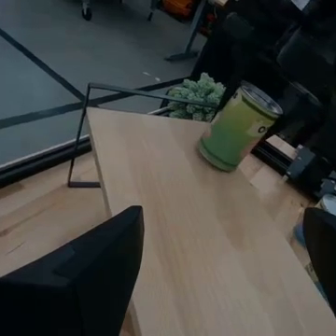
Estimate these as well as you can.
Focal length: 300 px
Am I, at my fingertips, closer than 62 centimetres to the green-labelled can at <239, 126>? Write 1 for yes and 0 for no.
1

